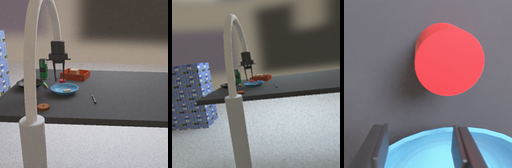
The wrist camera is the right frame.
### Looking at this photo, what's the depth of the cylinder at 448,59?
Estimated at 9.7 cm.

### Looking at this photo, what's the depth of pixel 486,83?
Estimated at 14.2 cm.

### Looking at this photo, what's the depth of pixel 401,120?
Estimated at 15.0 cm.

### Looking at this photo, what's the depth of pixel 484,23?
Estimated at 12.6 cm.

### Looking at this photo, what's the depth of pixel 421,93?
Estimated at 14.2 cm.

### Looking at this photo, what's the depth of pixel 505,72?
Estimated at 14.0 cm.

